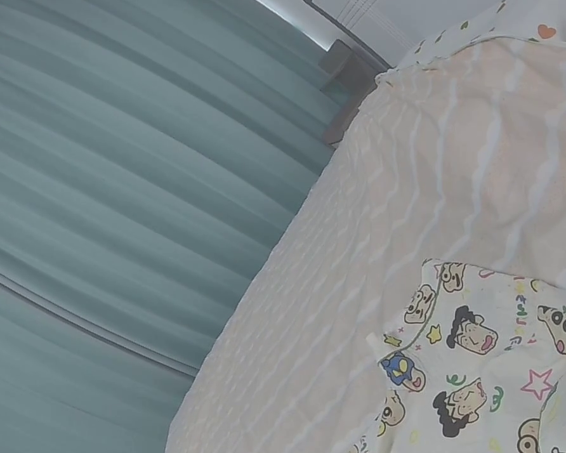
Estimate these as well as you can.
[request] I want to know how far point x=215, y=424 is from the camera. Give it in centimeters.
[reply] Roughly 86 centimeters from the viewpoint.
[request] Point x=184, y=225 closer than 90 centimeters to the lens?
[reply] no
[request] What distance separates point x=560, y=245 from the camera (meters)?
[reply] Estimated at 0.22 meters.
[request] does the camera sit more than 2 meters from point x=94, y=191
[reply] no
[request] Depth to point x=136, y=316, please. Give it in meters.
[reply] About 1.62 meters from the camera.
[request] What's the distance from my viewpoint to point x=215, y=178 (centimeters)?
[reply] Close to 157 centimeters.
